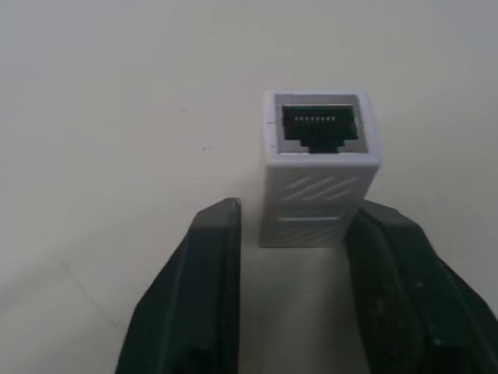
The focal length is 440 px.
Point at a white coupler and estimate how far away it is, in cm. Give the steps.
Pixel: (319, 169)
Edges: (266, 167), (376, 172)
Apparent span = √((376 − 266)² + (172 − 167)²) = 110 px
Actual span ≈ 2.0 cm
Distance from the camera = focal length × actual span / apparent span = 440 × 2.0 / 110 = 8.0 cm
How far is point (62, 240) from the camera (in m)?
0.10
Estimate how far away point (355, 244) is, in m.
0.09
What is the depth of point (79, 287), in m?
0.09
